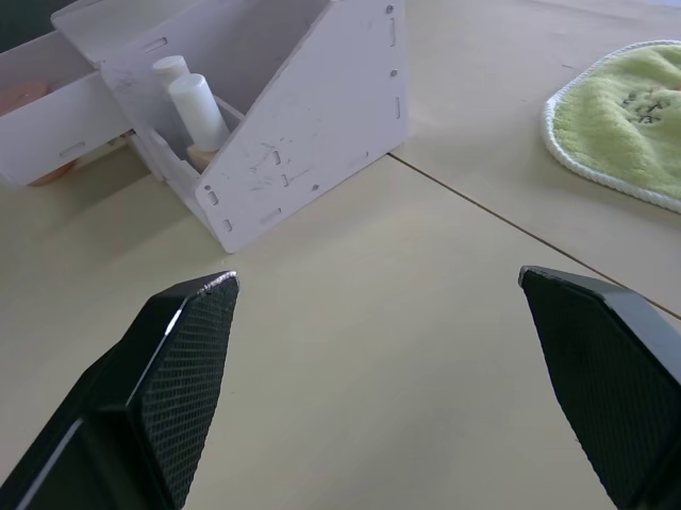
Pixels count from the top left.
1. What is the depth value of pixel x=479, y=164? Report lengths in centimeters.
33.7
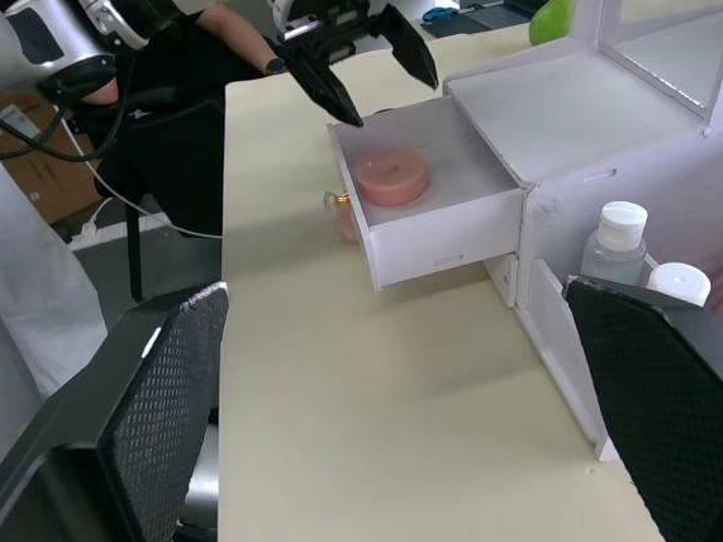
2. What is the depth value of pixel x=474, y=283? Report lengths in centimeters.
39.6
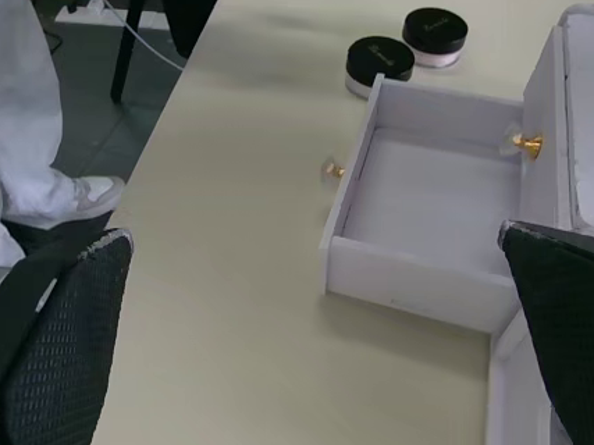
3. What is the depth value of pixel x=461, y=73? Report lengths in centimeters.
44.8
